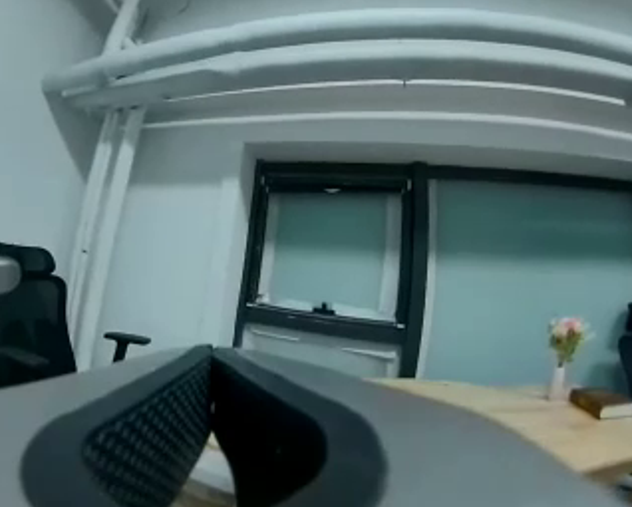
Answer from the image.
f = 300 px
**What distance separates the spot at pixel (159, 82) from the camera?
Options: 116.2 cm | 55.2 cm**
116.2 cm

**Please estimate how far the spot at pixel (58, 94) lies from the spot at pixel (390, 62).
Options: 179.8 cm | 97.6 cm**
179.8 cm

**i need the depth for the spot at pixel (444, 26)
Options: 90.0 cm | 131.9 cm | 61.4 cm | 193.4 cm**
90.0 cm

